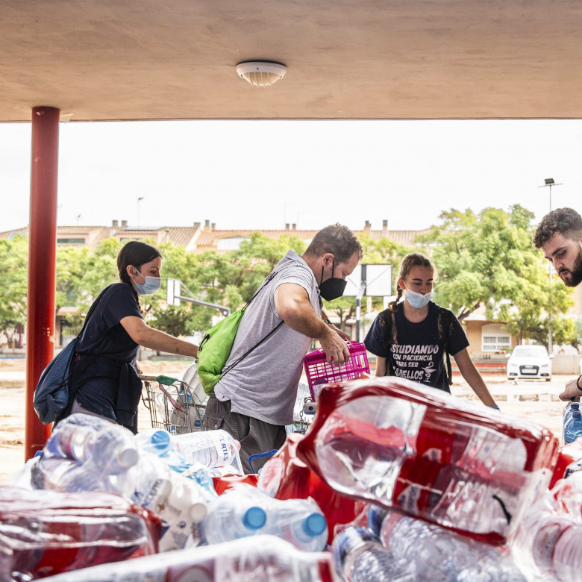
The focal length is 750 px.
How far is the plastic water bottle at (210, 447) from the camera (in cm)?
284.6
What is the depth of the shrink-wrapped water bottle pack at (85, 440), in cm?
165.6
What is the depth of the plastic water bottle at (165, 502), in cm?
150.9
